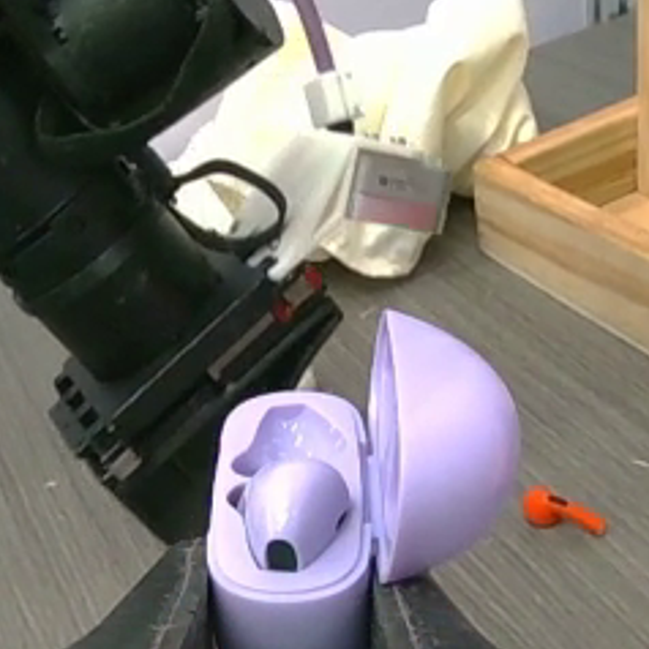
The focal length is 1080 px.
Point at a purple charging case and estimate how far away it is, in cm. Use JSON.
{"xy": [426, 473], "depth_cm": 12.1}
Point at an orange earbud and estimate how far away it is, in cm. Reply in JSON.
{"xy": [544, 511], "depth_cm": 41.1}
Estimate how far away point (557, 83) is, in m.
0.746
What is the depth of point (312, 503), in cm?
12.9
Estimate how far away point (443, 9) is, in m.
0.572
